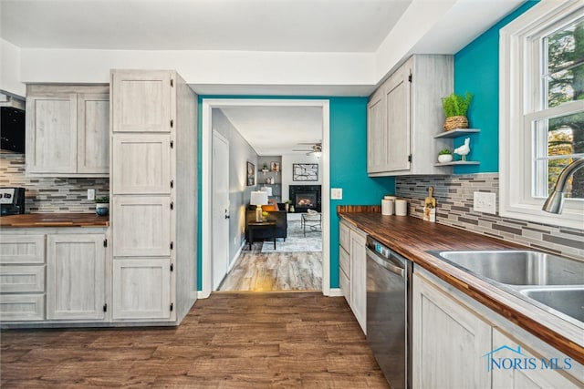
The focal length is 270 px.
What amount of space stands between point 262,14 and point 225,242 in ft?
9.22

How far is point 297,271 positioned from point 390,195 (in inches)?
69.1

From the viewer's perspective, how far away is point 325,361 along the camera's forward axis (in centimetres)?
189

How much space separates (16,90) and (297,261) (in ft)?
12.6

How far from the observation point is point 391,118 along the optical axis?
7.80 feet

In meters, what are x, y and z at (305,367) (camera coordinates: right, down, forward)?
(0.09, 1.18, 1.83)

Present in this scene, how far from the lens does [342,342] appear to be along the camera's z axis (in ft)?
6.90

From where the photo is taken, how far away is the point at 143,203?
7.39 feet

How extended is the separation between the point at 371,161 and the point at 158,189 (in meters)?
2.07

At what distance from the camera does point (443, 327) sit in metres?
1.08

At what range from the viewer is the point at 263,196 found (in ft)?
17.8

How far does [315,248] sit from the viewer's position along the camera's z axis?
5.34 m

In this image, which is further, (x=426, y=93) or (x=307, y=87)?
(x=307, y=87)

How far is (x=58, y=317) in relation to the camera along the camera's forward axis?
2254 millimetres

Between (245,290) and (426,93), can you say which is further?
(245,290)

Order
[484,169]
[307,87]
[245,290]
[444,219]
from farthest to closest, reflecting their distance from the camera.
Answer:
[245,290] > [307,87] > [444,219] > [484,169]

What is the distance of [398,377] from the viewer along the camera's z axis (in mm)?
1429

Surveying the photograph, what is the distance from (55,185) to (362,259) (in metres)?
3.15

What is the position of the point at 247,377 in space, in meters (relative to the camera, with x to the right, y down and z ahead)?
(-0.29, 1.19, 1.74)

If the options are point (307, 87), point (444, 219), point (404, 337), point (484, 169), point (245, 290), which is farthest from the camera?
point (245, 290)

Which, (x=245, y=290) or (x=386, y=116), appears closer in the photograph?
(x=386, y=116)

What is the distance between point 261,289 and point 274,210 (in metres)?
2.83

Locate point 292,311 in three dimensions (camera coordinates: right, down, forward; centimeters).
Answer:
(0, 113, 261)
